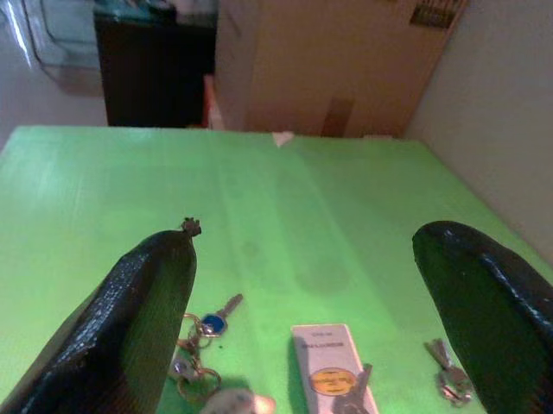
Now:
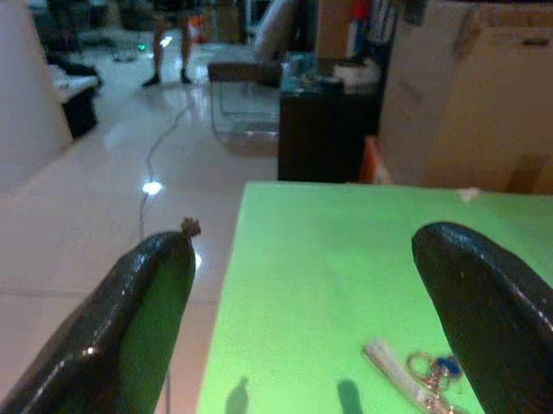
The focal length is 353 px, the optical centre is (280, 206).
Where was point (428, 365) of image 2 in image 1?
[193, 323]
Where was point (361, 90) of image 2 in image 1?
[197, 21]
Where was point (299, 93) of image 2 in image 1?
[118, 16]
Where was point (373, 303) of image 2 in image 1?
hidden
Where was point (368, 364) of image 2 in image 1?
hidden
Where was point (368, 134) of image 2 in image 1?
[206, 72]
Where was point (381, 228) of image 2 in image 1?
[181, 177]
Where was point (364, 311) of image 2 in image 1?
hidden
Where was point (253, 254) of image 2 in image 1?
[4, 218]
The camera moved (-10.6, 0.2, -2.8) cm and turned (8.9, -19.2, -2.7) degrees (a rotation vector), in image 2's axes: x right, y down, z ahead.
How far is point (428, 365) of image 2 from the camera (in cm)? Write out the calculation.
Match in image 1: (193, 323)
Lens distortion: small
Without the rotation = (193, 323) rotated by (-8.9, 19.2, 2.7) degrees = (305, 382)
Shift in x = 305 - 428 = -123 px
Pixels from centre = 305 - 280 = 25 px
Depth = (focal length * move right - pixels from centre * move ahead) / shift = (353 * (-10.6) - 25 * (-2.8)) / (-123) = (-3741.8 - (-70)) / (-123) = -3671.8 / (-123) = 29.9 cm
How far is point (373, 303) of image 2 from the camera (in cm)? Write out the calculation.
Match in image 1: hidden, so can't triangulate
Depth by eye ~ 35.0 cm
